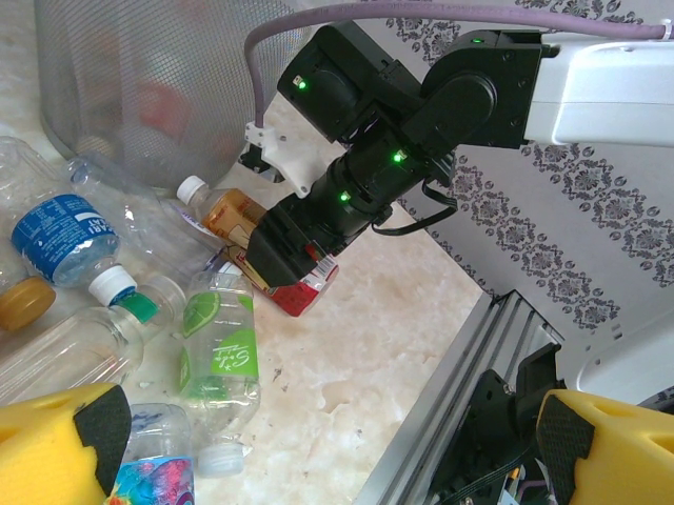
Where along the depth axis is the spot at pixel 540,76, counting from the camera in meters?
0.228 m
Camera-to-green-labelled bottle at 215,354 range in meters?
0.318 m
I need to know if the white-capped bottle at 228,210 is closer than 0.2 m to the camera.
no
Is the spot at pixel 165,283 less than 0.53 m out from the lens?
yes
